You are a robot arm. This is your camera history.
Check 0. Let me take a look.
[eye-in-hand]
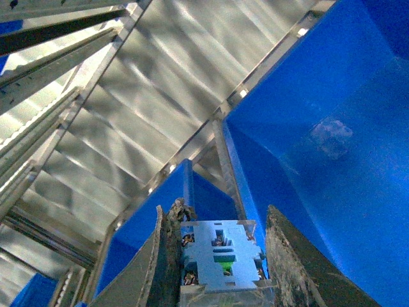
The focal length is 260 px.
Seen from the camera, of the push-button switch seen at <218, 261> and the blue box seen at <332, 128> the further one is the blue box.
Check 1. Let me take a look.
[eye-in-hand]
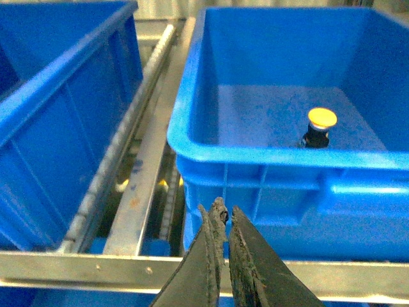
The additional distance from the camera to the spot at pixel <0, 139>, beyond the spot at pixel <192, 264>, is 5.4 in.
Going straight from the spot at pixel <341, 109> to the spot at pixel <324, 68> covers 4.3 in.
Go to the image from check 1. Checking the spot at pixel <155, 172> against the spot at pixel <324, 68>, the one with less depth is the spot at pixel <155, 172>.
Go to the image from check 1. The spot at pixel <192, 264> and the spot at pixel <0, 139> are 8.6 in apart.
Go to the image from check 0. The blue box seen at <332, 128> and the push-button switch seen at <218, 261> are 20.7 in apart.
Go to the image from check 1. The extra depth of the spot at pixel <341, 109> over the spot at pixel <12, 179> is 11.4 in.
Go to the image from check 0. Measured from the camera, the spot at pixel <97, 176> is 47.8 in away.
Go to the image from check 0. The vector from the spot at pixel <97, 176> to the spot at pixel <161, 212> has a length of 48.6 in.
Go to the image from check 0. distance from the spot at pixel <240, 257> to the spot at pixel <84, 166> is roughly 48.9 in
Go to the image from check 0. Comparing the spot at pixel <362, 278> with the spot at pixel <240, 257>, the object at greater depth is the spot at pixel <362, 278>.
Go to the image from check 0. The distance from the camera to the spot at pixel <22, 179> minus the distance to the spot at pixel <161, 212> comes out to 38.8 in.
